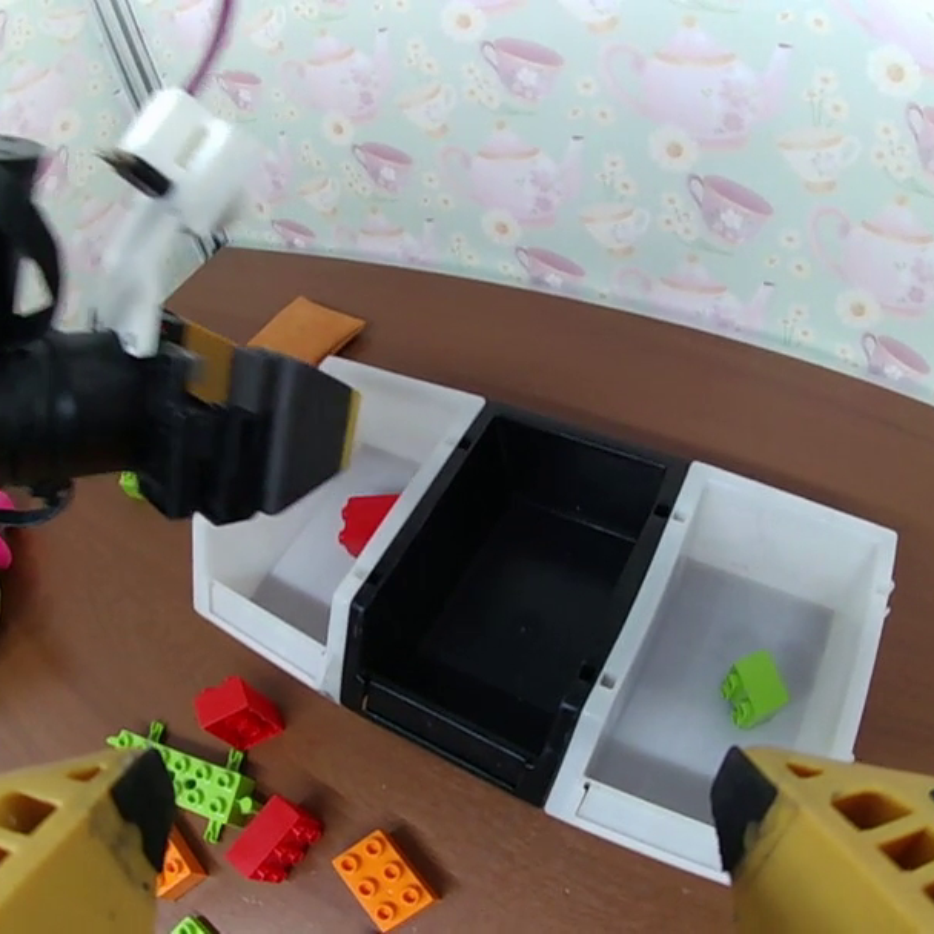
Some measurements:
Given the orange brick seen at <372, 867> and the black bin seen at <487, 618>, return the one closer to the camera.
The orange brick.

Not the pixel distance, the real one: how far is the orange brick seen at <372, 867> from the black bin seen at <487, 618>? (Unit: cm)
15.8 centimetres.

